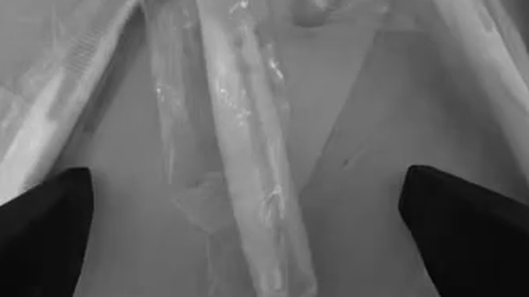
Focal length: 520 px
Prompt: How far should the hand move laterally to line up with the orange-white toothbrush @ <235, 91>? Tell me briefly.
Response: About 0.3 cm left.

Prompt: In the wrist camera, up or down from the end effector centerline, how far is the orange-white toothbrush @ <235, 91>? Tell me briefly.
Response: Jog 2.1 cm up.

